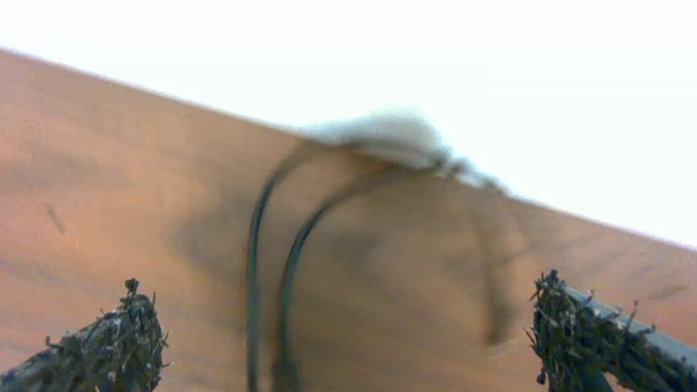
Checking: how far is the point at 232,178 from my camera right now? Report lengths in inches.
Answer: about 8.7in
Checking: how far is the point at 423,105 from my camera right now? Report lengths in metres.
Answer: about 0.218m
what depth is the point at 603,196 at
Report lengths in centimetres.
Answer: about 28.3cm
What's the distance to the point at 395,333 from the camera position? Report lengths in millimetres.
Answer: about 216mm
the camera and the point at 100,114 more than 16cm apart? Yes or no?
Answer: yes
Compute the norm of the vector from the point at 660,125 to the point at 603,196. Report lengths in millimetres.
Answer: about 82mm
